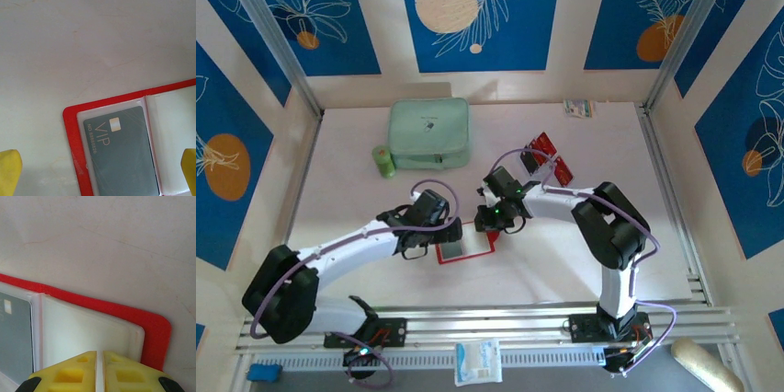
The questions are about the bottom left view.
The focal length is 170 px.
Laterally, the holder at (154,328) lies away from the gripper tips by 2.7 cm to the right.
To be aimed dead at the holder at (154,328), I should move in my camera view up.
